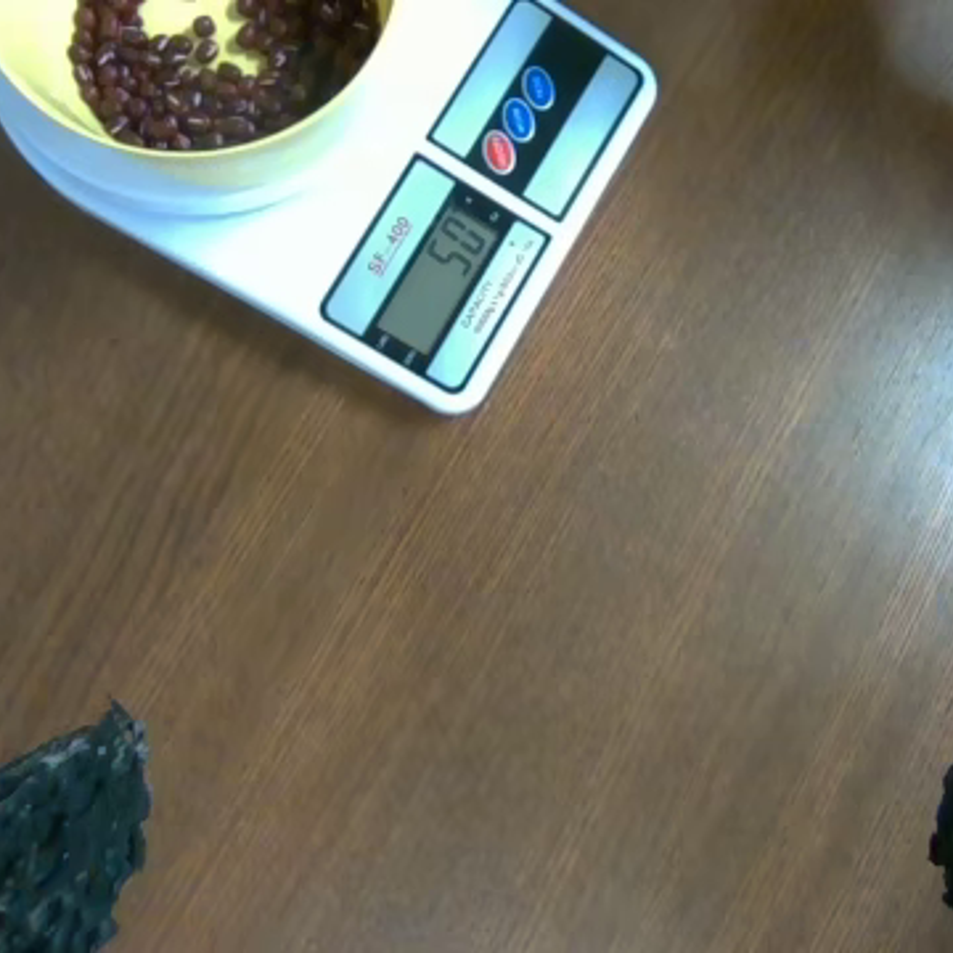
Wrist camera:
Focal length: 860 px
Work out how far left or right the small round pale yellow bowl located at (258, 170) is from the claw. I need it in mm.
Left by 91 mm
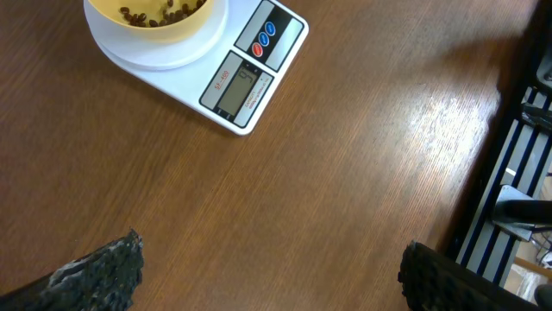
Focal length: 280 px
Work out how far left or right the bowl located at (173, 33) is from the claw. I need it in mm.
Left by 92 mm
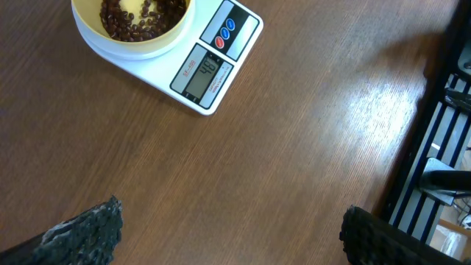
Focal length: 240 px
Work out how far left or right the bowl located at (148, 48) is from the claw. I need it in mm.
Left by 96 mm
